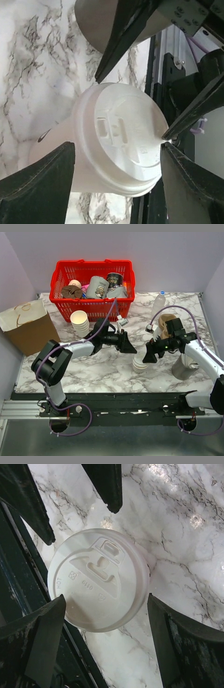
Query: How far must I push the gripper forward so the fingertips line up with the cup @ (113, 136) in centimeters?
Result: 2.1
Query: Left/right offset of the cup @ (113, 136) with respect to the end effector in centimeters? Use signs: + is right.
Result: -0.3
